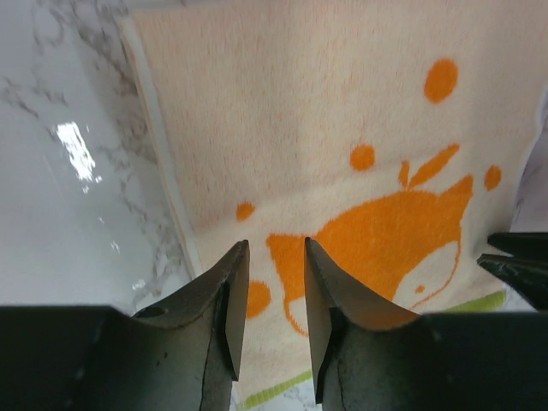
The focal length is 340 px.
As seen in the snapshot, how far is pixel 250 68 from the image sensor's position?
0.520ft

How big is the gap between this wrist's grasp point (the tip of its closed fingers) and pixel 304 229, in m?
0.057

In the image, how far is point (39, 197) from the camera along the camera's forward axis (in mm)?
144

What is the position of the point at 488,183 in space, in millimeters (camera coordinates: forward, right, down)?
(251, 158, -17)

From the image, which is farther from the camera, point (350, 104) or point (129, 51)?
point (350, 104)

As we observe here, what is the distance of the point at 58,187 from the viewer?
0.146m

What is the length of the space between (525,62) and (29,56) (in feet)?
0.922

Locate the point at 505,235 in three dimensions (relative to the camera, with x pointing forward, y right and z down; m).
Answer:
(0.258, 0.176, 0.023)

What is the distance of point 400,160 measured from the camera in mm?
212

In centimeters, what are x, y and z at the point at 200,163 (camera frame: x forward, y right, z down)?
(16.6, -3.9, -2.2)

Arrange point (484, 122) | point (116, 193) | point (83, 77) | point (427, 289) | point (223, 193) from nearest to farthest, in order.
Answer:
point (83, 77) < point (116, 193) < point (223, 193) < point (484, 122) < point (427, 289)

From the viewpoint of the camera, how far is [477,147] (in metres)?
0.235

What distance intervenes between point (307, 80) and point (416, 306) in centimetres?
19.9

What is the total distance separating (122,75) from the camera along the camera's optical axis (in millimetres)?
140

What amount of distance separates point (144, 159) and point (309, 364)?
0.189 m

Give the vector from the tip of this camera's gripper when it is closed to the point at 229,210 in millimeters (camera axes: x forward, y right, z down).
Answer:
(32, -25, -17)

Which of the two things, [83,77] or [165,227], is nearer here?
[83,77]

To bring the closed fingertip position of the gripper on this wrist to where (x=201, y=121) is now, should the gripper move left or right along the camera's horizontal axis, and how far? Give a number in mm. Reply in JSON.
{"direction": "left", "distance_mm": 35}

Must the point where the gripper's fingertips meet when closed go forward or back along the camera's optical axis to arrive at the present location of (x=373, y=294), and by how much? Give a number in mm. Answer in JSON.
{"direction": "back", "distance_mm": 60}

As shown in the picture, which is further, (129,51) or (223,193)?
(223,193)

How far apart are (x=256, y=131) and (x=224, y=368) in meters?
0.117

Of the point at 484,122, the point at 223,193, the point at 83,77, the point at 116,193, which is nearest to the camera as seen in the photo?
the point at 83,77

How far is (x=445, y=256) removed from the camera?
0.260 meters

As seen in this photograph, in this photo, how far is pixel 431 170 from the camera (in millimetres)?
225

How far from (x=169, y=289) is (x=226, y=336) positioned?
11.0 centimetres

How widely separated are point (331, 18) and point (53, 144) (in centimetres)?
14.0

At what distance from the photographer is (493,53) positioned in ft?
0.690
